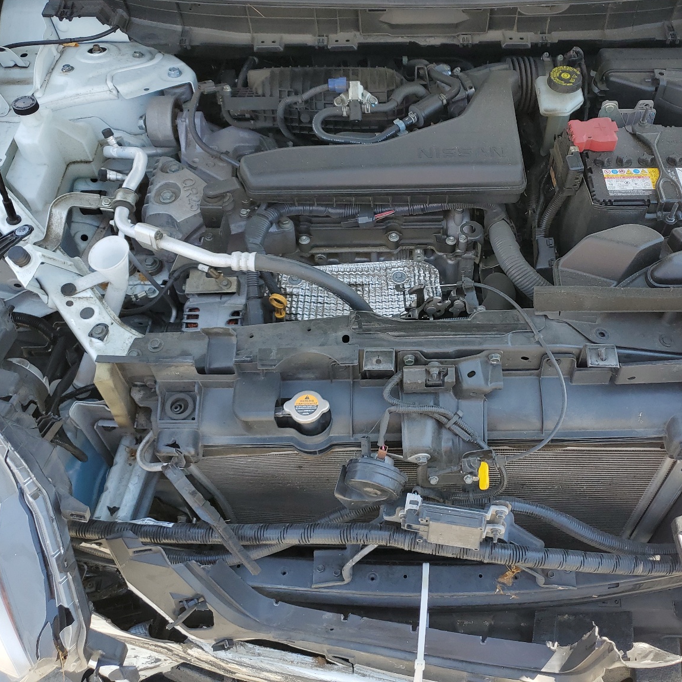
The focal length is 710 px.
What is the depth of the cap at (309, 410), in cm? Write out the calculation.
Edge pixels: (295, 394), (324, 430)
Actual span ≈ 5.6 cm
Span in pixels = √((324 − 295)² + (430 − 394)²) = 46 px
Depth = focal length × actual span ÷ span in pixels = 710 × 5.6 ÷ 46 = 86.4 cm
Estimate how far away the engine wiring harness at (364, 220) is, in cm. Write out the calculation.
Edge pixels: (249, 250), (466, 204)
Actual span ≈ 33.0 cm
Span in pixels = √((466 − 249)² + (250 − 204)²) = 222 px
Depth = focal length × actual span ÷ span in pixels = 710 × 33.0 ÷ 222 = 105.5 cm
